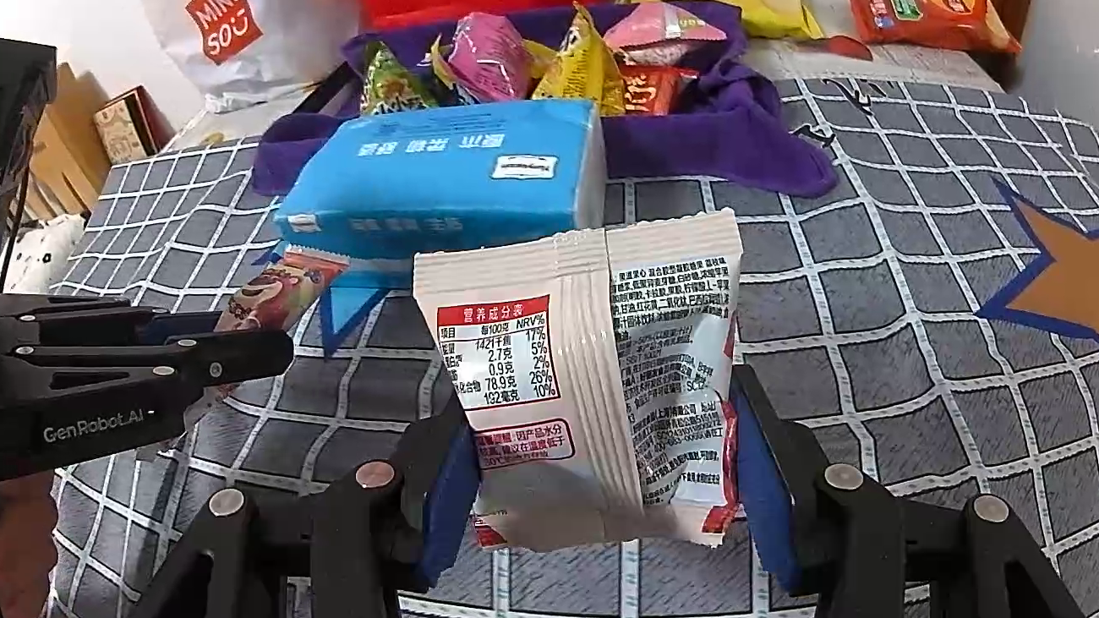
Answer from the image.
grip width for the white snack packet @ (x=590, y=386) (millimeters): 53
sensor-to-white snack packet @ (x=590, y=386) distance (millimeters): 93
